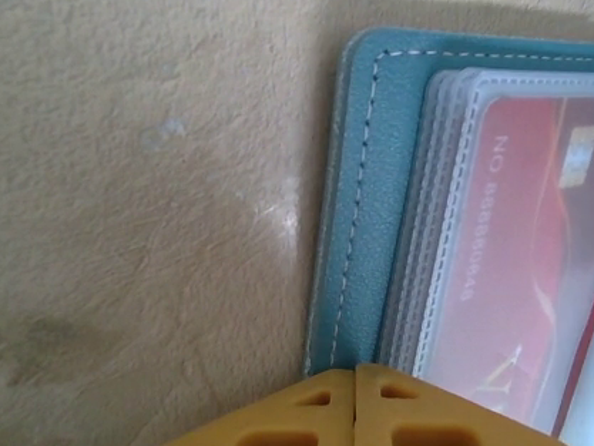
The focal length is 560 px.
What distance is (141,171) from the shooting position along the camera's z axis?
0.221ft

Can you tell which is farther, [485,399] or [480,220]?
[485,399]

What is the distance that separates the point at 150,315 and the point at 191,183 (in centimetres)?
1.9

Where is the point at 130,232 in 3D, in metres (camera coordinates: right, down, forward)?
(-0.020, 0.001, 0.070)

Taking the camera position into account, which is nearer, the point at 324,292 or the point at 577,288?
the point at 324,292

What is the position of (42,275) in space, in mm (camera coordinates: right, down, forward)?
(-29, 6, 66)

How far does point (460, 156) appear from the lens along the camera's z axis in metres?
0.075

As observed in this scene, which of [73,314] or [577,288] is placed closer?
[73,314]

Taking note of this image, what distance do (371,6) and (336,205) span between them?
2.8cm

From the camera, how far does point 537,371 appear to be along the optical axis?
0.361 ft

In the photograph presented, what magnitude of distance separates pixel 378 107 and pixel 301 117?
0.034ft

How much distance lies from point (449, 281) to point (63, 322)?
0.054m

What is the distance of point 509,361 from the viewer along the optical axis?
103 mm

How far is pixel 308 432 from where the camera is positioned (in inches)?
2.91

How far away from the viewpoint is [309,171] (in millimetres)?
79

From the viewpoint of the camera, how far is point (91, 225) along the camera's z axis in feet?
0.220

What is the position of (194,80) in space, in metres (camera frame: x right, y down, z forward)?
(-0.012, -0.017, 0.066)

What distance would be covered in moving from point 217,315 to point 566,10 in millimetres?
79

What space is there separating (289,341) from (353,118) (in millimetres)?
37

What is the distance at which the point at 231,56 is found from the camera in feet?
0.220

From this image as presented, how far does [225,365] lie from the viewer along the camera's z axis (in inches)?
3.35
